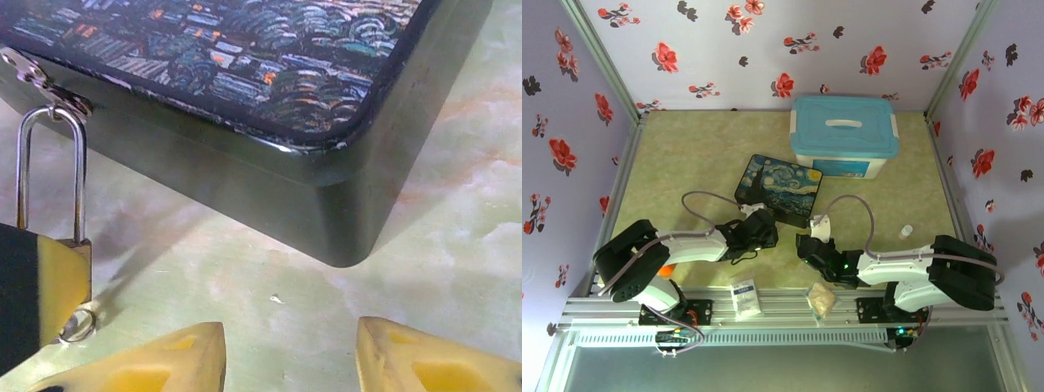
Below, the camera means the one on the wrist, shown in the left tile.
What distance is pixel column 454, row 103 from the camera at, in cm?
Estimated at 18.1 cm.

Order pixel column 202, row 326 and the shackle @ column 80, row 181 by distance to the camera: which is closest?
Pixel column 202, row 326, I think.

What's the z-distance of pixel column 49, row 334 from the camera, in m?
Pixel column 49, row 334 sits about 0.134 m away.

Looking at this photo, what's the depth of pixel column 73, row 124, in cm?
Depth: 15.9 cm.

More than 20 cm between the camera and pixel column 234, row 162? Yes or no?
No

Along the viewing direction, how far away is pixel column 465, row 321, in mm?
139 mm, roughly.

